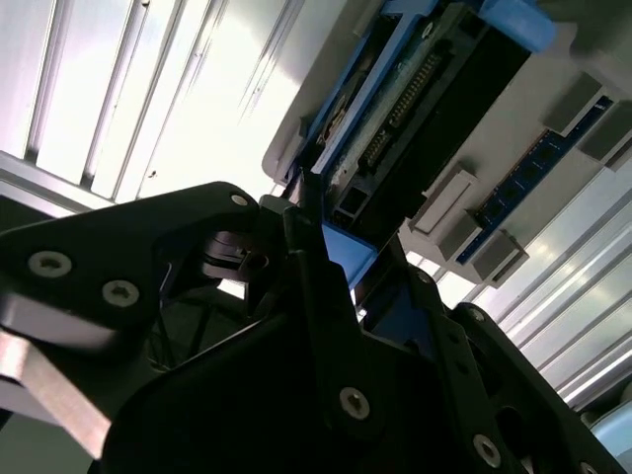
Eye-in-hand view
Hey, which is nearer the camera, the disk at (434, 118) or the surface at (546, 112)? Answer in a sentence.
The disk at (434, 118) is nearer the lens.
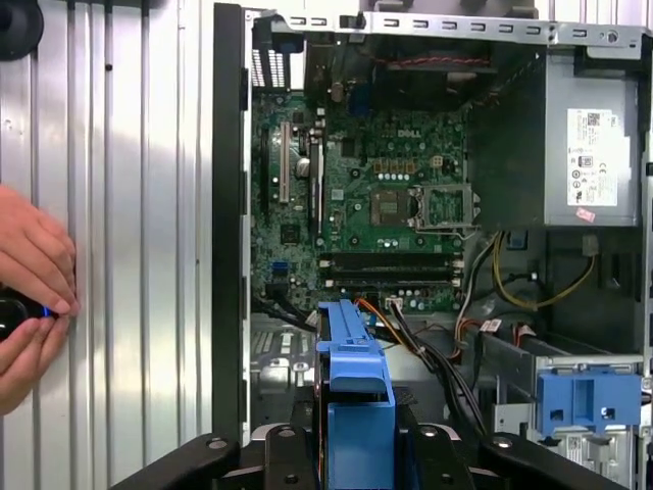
Hey, which is nearer the camera, the motherboard at (389, 205) or the disk at (357, 393)? Answer in a sentence.
The disk is nearer the lens.
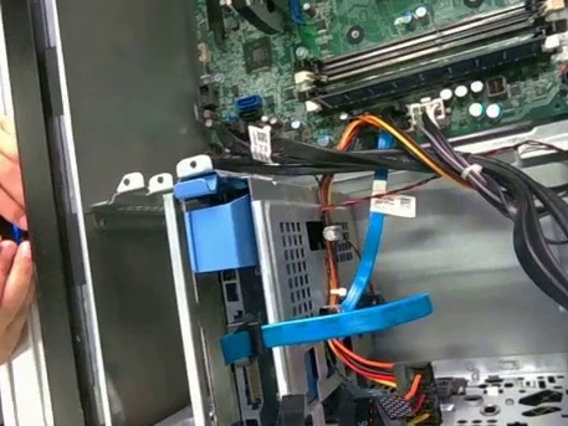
Hey, which is nearer the camera, the black connector at (361, 422) or the disk at (288, 252)? Answer in a sentence.
The black connector is nearer the lens.
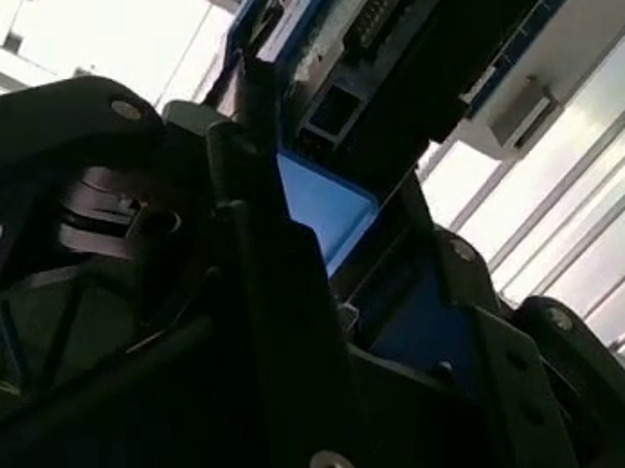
Hey, which is nearer the camera, the surface at (371, 186) or the surface at (575, 243)? Answer in a sentence.
The surface at (371, 186) is nearer the lens.
